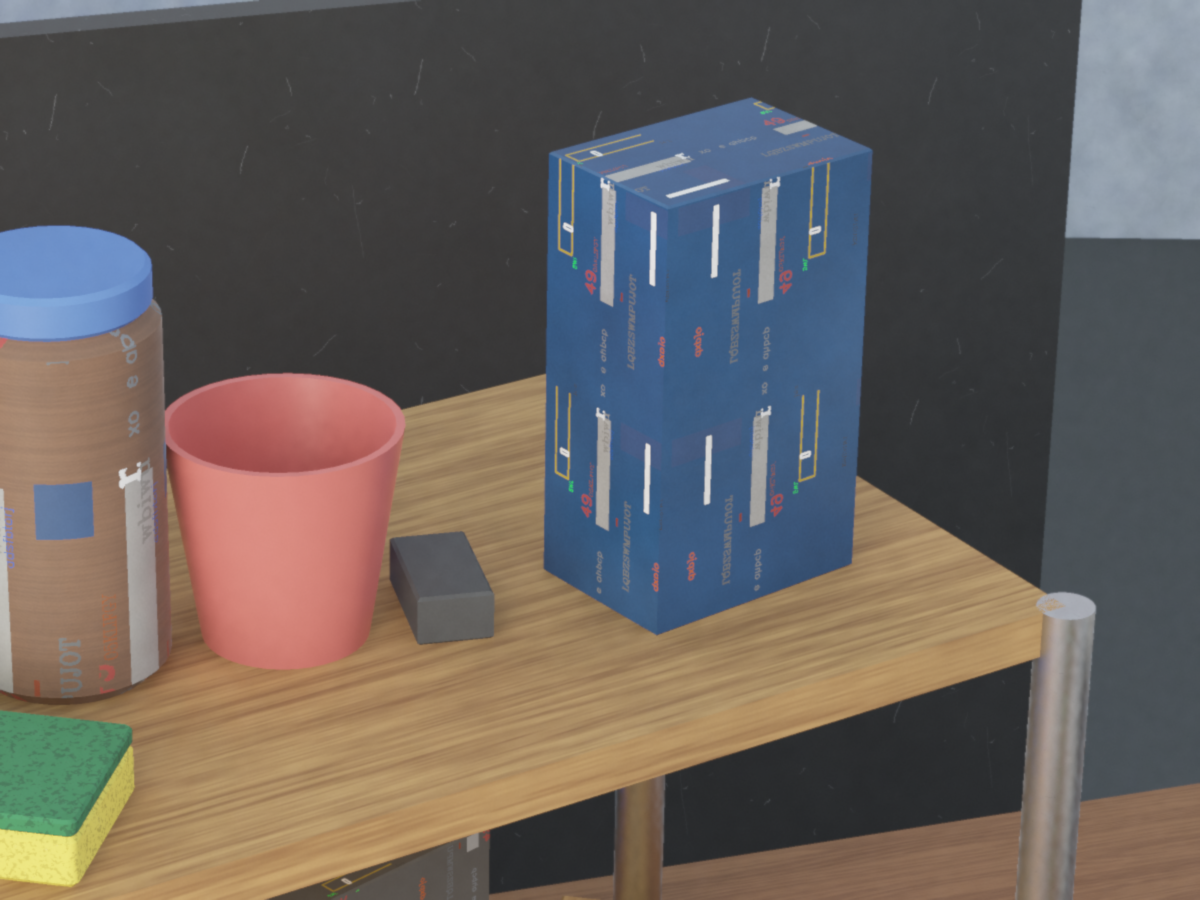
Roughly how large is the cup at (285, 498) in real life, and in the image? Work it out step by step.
Physical size ≈ 10.5 cm
Endpoints: (285, 374), (285, 668)
Size in the image = 668 − 374 = 294 px
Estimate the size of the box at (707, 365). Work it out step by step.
Physical size ≈ 17.7 cm
Endpoints: (704, 617), (711, 108)
Size in the image = √((711 − 704)² + (617 − 108)²) = 509 px
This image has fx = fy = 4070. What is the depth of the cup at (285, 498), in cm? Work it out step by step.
Depth = focal length × physical size / size in the image = 4070 × 10.5 / 294 = 145.4 cm
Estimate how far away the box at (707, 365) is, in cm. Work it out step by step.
Depth = focal length × physical size / size in the image = 4070 × 17.7 / 509 = 141.5 cm
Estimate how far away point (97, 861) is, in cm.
126.4
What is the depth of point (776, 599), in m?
1.433
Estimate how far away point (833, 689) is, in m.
1.384
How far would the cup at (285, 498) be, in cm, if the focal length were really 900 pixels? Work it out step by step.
Depth = focal length × physical size / size in the image = 900 × 10.5 / 294 = 32.1 cm
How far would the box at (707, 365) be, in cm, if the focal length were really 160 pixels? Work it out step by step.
Depth = focal length × physical size / size in the image = 160 × 17.7 / 509 = 5.6 cm
